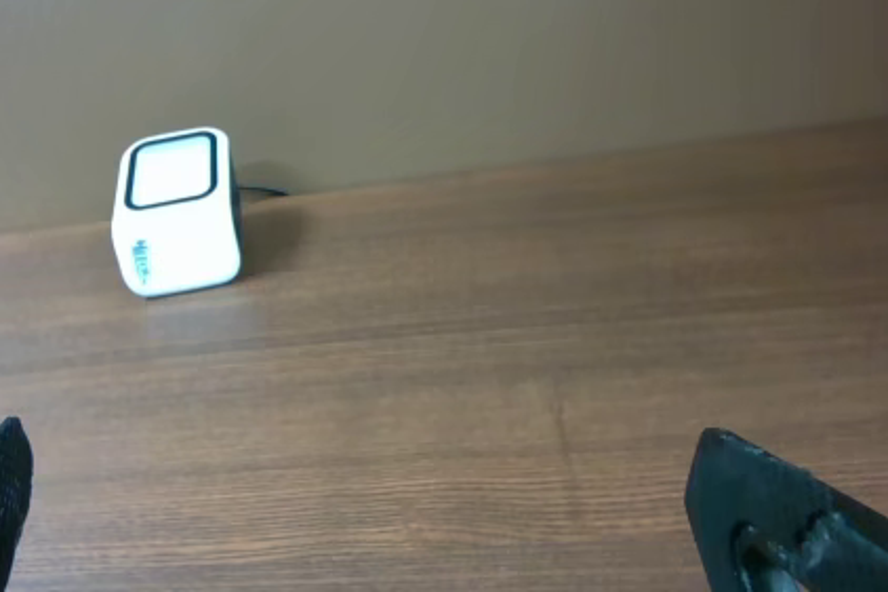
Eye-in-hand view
Prompt: Along the viewing direction, how far away is the scanner (centimetres)?
Response: 49.9 centimeters

Prompt: I'd like to know the width of the scanner. Answer in centimetres.
Response: 9.4 centimeters

